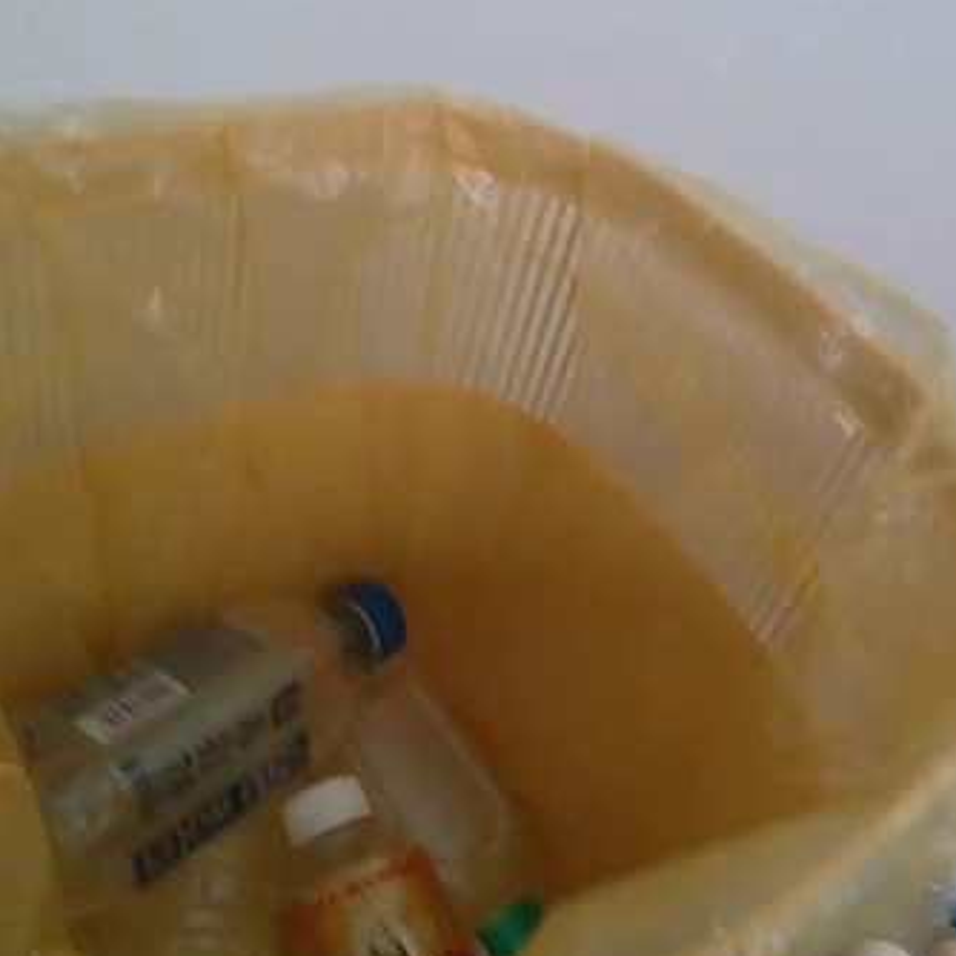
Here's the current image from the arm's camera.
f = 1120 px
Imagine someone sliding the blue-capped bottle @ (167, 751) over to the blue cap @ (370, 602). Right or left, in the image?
right
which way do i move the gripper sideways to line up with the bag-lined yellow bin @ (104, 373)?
left
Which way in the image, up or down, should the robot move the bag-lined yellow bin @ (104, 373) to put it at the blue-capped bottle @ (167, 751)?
down
